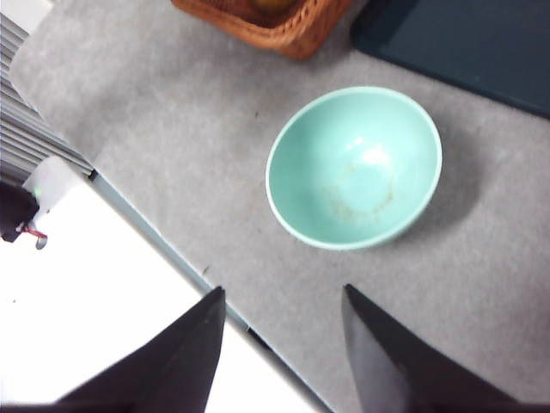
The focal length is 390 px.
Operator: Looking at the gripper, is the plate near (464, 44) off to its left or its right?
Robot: Right.
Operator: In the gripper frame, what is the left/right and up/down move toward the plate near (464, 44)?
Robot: 146 millimetres right / 79 millimetres up.
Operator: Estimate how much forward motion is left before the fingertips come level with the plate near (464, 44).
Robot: 234 millimetres.
